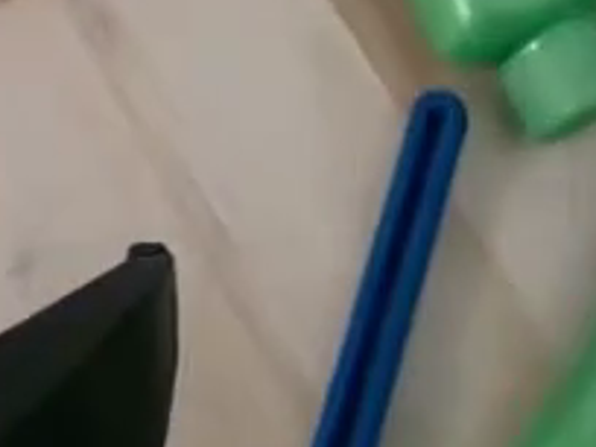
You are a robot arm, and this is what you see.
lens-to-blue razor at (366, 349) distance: 6 inches
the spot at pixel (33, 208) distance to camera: 7 inches
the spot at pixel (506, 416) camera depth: 7 inches
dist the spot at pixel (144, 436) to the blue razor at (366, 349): 3 inches
